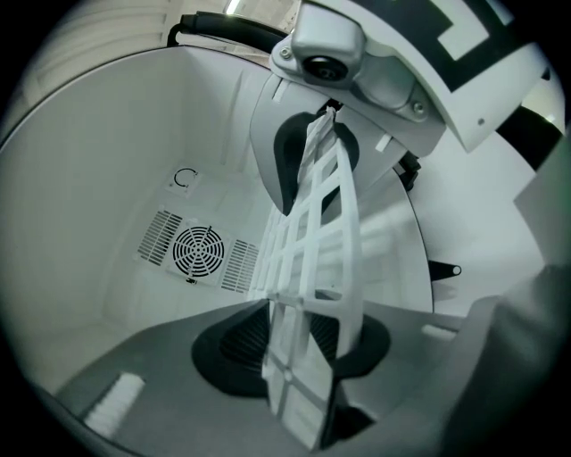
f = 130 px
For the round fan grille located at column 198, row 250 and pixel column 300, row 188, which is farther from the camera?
The round fan grille located at column 198, row 250 is deeper.

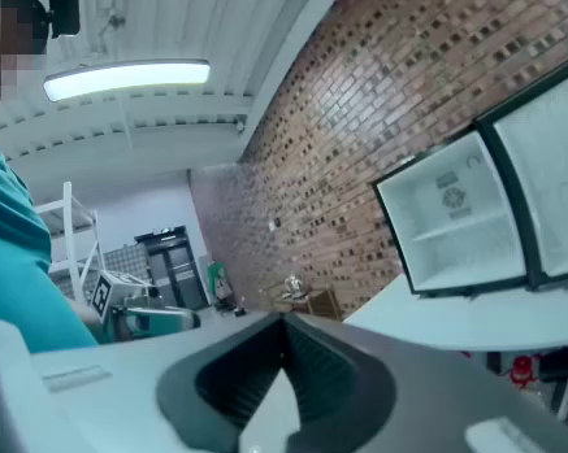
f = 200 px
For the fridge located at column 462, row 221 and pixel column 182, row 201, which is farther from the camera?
Pixel column 182, row 201 is deeper.

